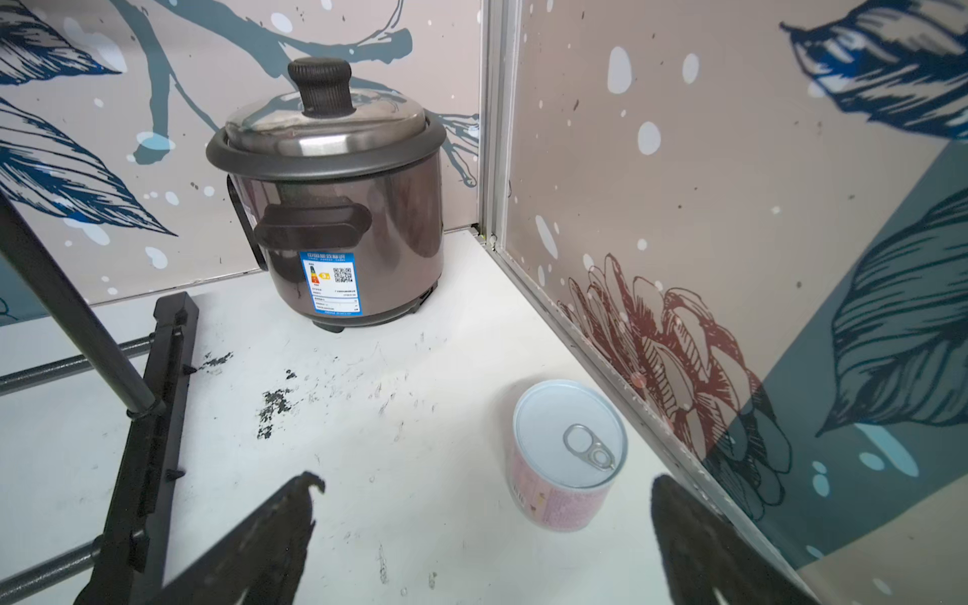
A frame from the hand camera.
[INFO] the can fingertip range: 5.5 in
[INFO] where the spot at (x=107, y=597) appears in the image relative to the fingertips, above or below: Below
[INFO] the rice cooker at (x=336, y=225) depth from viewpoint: 10.3 in
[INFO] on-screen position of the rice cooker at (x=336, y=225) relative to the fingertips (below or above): Above
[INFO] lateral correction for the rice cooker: Left
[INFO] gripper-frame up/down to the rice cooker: 0.7 in up
